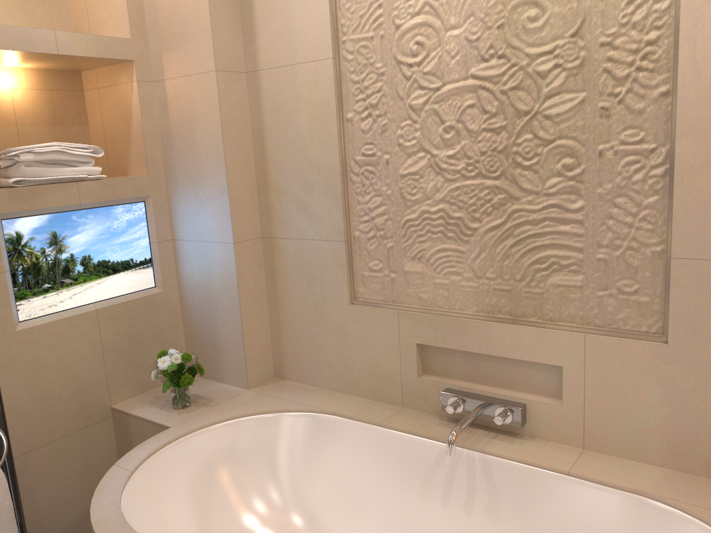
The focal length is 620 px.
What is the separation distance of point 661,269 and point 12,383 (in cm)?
208

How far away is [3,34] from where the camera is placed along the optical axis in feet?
6.57

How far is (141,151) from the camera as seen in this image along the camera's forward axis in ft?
8.12

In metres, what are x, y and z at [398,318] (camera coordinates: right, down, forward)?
(0.15, 0.18, 2.17)

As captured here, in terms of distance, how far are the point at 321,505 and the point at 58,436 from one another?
39.0 inches

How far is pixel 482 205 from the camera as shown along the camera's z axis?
1.93 m

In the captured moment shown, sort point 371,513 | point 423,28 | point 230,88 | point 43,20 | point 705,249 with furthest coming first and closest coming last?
point 43,20 > point 230,88 > point 371,513 > point 423,28 > point 705,249

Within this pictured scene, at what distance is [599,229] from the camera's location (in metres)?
1.73

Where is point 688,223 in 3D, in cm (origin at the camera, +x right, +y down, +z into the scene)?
(85, -11, 157)

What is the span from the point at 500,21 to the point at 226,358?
1.63 m

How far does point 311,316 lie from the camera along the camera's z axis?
241 centimetres

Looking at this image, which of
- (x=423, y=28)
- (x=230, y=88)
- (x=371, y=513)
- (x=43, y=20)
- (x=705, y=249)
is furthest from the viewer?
(x=43, y=20)

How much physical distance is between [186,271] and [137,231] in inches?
10.0

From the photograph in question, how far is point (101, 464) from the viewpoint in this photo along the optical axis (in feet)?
7.83

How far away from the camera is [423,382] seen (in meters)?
2.16

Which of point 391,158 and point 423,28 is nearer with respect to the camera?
point 423,28

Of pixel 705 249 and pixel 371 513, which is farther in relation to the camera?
pixel 371 513

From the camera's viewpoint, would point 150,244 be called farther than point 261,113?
Yes

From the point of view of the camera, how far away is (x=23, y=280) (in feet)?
6.97

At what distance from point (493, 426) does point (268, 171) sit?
1251mm

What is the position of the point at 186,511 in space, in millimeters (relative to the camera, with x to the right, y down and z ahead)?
(-566, 820, 2063)

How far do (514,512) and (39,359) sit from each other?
1665mm

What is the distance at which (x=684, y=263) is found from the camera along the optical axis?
1597mm
